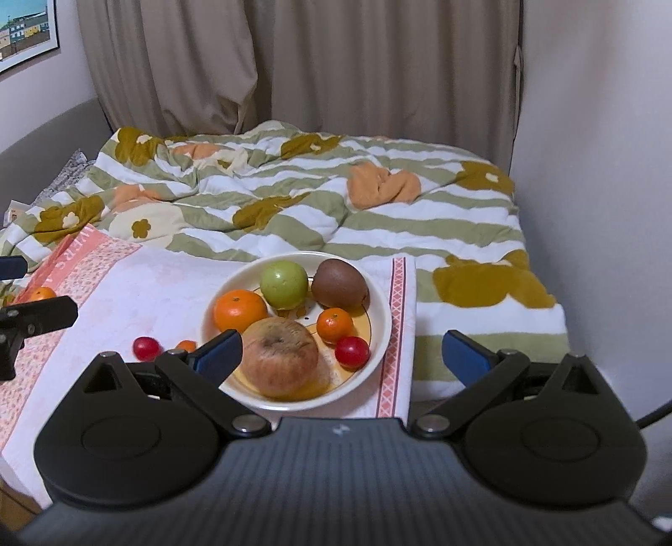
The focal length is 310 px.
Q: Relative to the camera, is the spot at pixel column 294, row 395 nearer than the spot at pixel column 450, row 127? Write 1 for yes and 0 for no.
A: 1
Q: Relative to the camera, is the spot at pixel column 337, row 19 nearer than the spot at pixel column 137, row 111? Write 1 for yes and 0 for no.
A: 1
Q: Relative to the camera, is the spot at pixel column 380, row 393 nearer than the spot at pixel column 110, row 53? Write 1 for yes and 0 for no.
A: 1
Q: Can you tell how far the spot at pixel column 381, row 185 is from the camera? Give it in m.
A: 0.874 m.
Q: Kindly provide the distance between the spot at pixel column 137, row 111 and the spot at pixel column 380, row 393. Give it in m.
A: 1.802 m.
